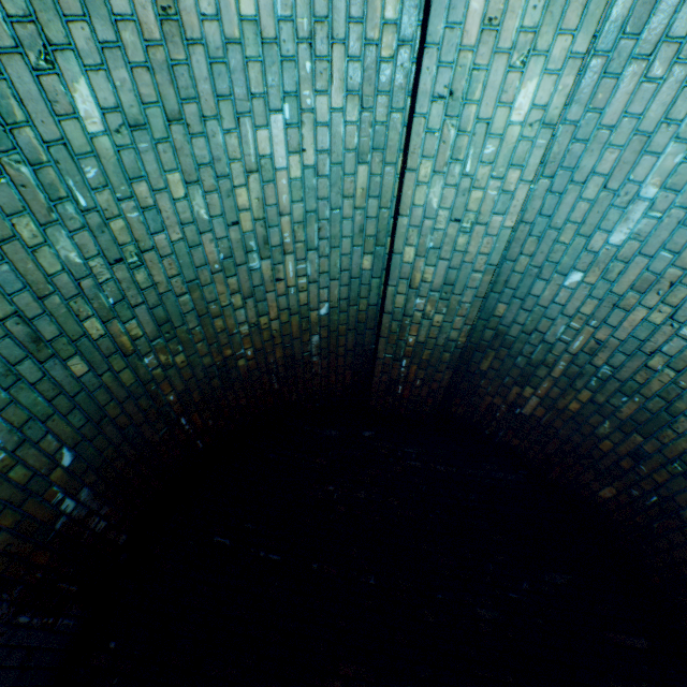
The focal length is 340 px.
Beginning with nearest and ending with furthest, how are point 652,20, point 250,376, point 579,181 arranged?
1. point 652,20
2. point 579,181
3. point 250,376

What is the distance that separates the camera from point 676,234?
6.73ft

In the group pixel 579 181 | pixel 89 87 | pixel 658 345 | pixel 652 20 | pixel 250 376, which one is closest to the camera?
pixel 89 87

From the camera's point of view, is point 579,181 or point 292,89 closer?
point 292,89

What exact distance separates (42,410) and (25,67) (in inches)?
64.1

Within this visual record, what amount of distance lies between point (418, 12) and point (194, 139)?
53.5 inches

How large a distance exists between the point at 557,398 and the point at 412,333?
4.80ft

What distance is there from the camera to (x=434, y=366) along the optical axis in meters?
3.56

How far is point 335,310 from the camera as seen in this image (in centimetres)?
324

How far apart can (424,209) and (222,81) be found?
1426 mm

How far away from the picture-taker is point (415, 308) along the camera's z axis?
10.1 feet

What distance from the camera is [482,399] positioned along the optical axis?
12.5ft

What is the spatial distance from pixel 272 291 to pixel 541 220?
6.80ft

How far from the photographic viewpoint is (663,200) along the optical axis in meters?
2.01

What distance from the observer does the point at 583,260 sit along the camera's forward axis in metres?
2.44

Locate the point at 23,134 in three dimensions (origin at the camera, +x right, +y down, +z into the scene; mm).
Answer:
(-1336, -871, 1433)

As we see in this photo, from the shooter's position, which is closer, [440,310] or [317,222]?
[317,222]

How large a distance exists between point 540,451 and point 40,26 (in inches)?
183

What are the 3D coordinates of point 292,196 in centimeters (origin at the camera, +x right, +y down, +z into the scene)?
(-35, -101, 237)

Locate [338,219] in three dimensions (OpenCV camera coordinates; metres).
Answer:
(-0.04, -0.93, 2.59)

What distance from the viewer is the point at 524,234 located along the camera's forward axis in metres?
2.52

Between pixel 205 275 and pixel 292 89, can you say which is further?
pixel 205 275

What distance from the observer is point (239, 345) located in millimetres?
3039
